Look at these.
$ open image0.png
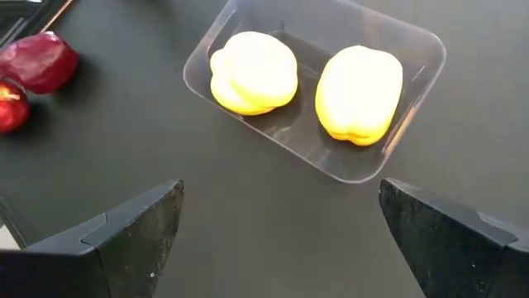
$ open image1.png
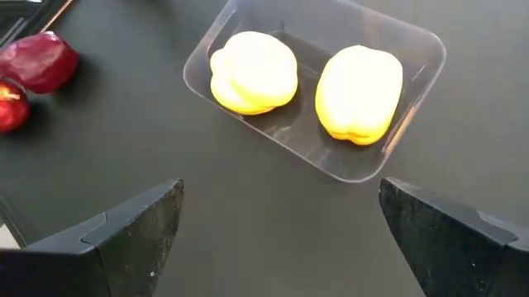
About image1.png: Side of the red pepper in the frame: left.
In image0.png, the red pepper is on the left.
